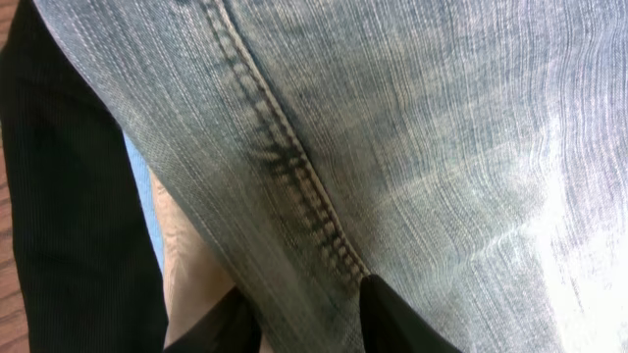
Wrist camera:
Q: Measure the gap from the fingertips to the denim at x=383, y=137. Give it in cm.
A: 5.0 centimetres
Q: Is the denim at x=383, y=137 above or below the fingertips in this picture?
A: above
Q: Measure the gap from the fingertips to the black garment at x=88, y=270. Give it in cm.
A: 9.1 centimetres
